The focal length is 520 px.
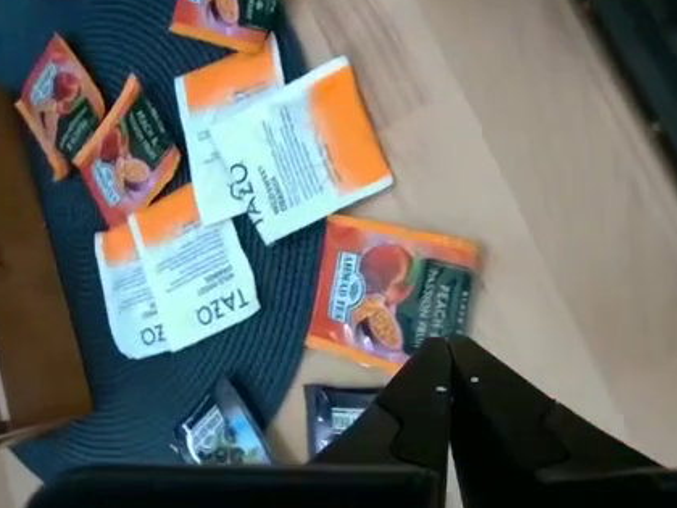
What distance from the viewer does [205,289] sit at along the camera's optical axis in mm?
285

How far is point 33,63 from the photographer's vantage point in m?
0.38

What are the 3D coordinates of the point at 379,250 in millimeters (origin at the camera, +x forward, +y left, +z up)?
(231, -19, 1)

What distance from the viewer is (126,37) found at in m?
0.33

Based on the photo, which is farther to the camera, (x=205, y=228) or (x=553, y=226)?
(x=205, y=228)

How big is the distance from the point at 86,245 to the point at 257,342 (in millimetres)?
153

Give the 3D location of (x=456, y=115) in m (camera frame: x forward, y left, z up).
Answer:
(0.216, -0.050, 0.058)

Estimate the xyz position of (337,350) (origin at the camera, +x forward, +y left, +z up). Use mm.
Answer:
(243, 0, -45)

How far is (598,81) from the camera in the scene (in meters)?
0.19

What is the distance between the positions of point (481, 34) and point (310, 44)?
0.281 ft

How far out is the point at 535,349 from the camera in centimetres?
19.7

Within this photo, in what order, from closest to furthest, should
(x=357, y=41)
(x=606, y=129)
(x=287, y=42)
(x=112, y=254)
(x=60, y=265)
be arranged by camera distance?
(x=606, y=129) < (x=357, y=41) < (x=287, y=42) < (x=112, y=254) < (x=60, y=265)

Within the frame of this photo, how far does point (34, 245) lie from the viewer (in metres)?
0.36

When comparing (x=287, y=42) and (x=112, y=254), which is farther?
(x=112, y=254)

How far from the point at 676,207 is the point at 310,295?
158mm

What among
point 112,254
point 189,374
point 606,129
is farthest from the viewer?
point 112,254

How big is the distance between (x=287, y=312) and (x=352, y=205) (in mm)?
62

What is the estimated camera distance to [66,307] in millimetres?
361

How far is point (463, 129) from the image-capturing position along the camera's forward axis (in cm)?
21.5

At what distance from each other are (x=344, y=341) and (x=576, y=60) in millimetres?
151

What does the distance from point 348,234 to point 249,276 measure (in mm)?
63

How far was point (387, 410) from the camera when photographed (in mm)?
71

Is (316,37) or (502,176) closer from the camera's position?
(502,176)
